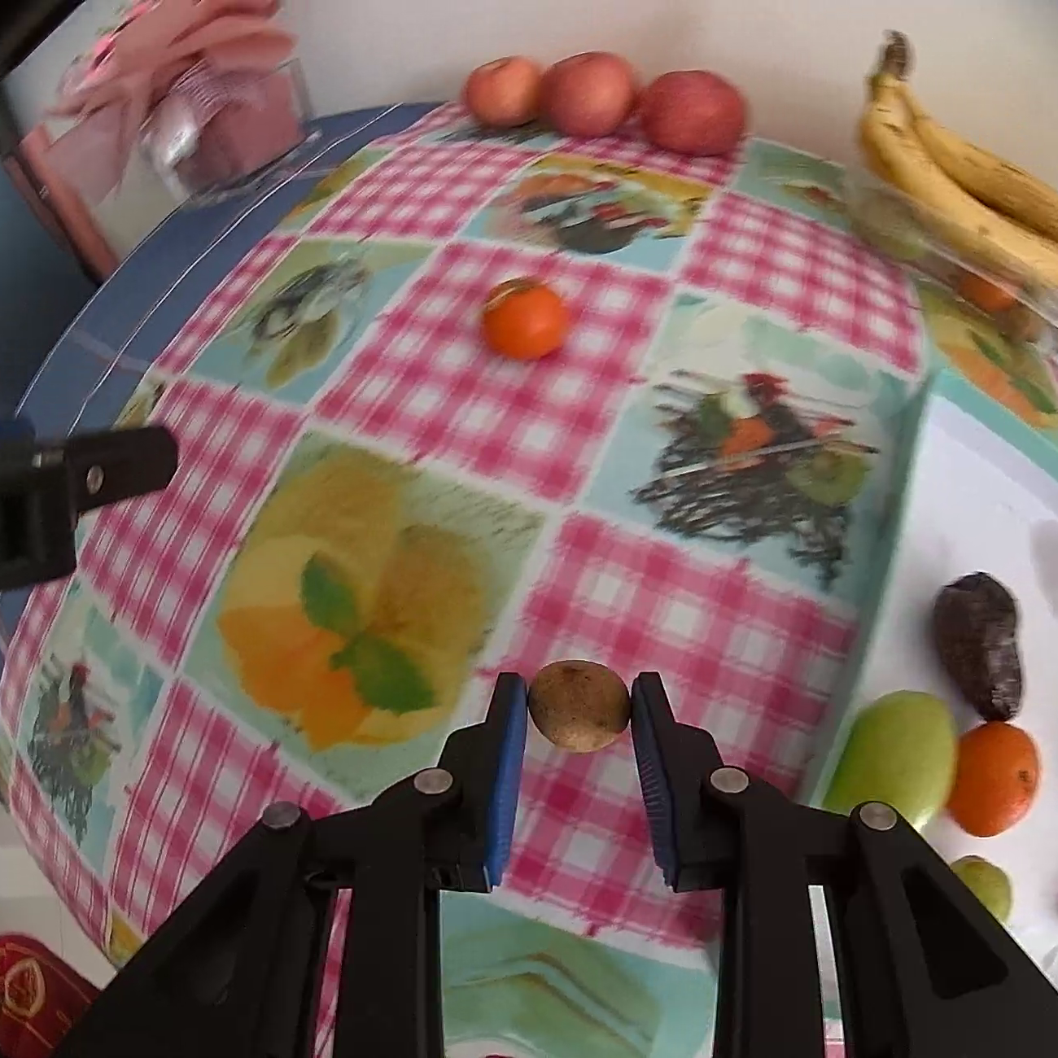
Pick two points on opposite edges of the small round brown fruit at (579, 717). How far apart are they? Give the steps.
Physical size ≈ 2.2 cm
Endpoints: (579, 660), (579, 752)
Size in the image = 752 - 660 = 92 px
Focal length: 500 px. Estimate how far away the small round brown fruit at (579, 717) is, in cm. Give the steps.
Depth = focal length × physical size / size in the image = 500 × 2.2 / 92 = 12.0 cm
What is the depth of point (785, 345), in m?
0.184
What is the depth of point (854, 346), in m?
0.182
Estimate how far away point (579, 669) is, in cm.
11.8
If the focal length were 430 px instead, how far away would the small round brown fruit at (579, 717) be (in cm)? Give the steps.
Depth = focal length × physical size / size in the image = 430 × 2.2 / 92 = 10.3 cm
